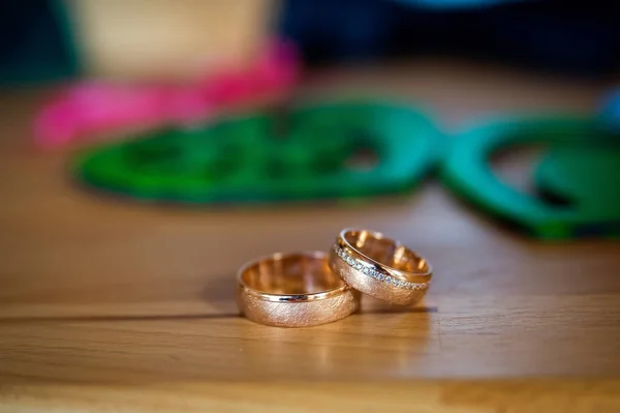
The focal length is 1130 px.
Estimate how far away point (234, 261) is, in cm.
22.8
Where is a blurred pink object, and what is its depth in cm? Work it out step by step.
Pixel: (162, 99)
Endpoints: (34, 126), (299, 70)
Span in pixels = √((299 - 34)² + (126 - 70)²) = 271 px
Actual span ≈ 7.9 cm
Distance from the camera = focal length · actual span / span in pixels = 1130 · 7.9 / 271 = 32.9 cm
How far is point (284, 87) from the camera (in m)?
0.35
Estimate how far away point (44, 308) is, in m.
0.21
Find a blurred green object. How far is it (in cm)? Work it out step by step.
Pixel: (272, 157)
Endpoints: (76, 173), (439, 142)
Span in pixels = √((439 - 76)² + (173 - 142)²) = 364 px
Actual span ≈ 8.8 cm
Distance from the camera = focal length · actual span / span in pixels = 1130 · 8.8 / 364 = 27.3 cm
